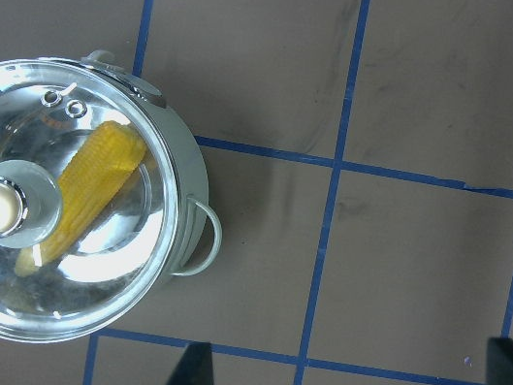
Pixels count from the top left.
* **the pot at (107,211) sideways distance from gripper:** 21.3 centimeters left
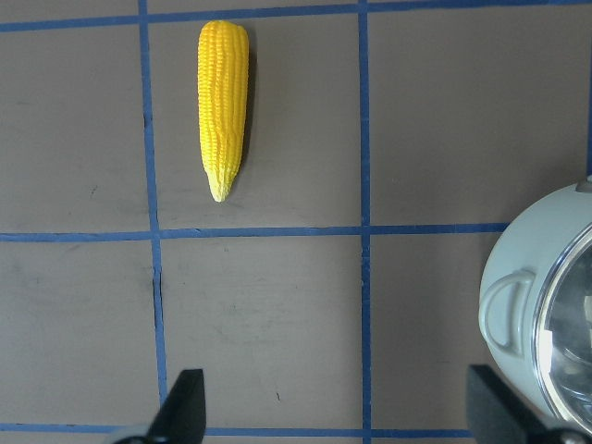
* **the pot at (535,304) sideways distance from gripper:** 17.9 centimeters right
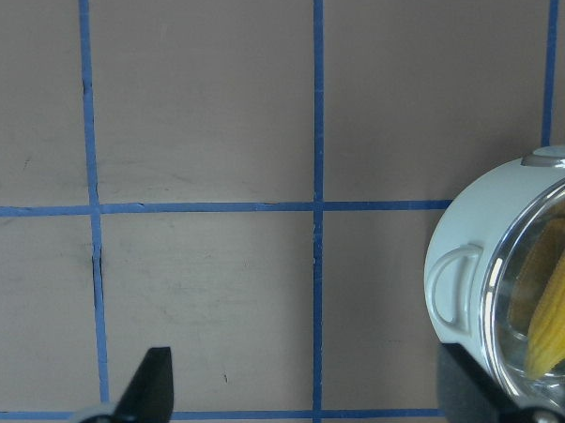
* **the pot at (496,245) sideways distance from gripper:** 17.0 centimeters right
